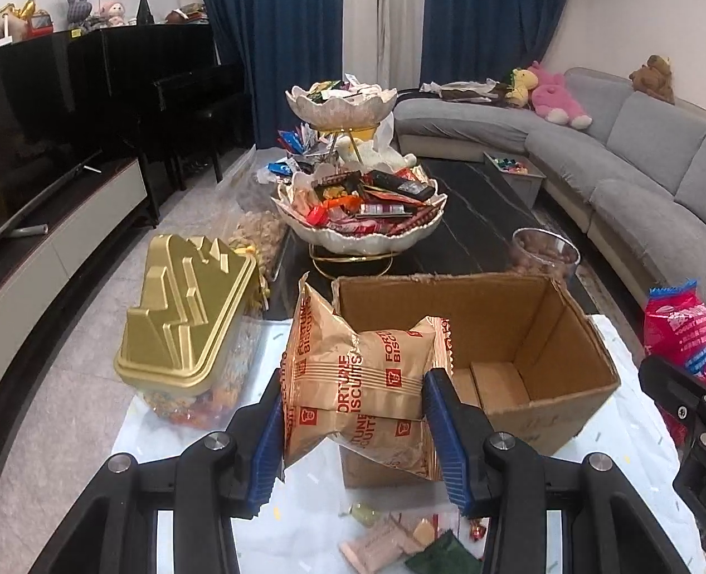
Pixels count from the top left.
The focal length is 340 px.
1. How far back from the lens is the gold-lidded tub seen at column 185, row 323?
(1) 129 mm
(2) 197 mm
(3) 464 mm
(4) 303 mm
(4) 303 mm
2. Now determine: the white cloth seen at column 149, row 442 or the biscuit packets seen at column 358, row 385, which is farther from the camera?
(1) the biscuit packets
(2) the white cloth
(2) the white cloth
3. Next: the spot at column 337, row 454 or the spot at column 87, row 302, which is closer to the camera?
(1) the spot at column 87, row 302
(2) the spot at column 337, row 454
(2) the spot at column 337, row 454
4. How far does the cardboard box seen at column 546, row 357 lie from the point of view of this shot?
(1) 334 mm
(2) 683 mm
(1) 334 mm
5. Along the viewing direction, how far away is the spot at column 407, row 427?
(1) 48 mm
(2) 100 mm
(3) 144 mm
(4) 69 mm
(2) 100 mm
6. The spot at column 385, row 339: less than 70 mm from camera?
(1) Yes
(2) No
(2) No
